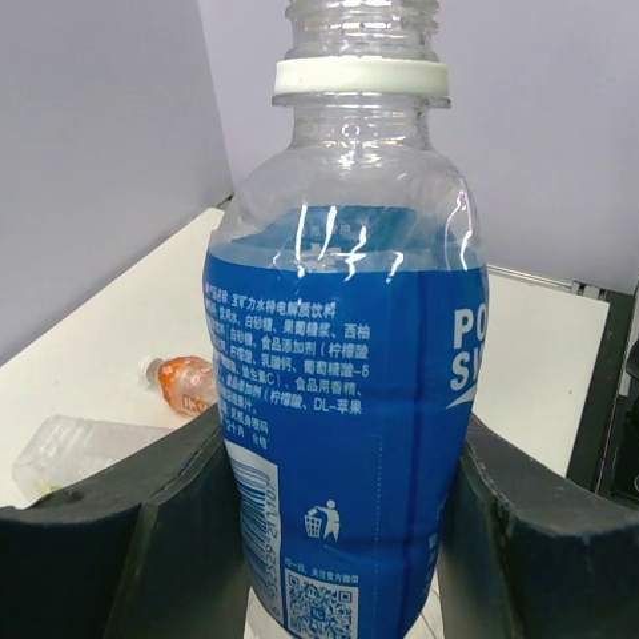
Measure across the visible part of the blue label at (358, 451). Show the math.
Actual span ≈ 3.9 cm
Opposite edges: (227, 445), (458, 456)
Apparent span = √((458 − 227)² + (456 − 445)²) = 231 px
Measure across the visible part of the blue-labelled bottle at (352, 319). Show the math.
Actual span ≈ 4.6 cm
Opposite edges: (208, 319), (486, 319)
Apparent span = 486 − 208 = 278 px
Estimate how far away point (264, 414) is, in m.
0.091
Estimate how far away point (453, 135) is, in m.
0.849
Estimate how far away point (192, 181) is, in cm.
100.0
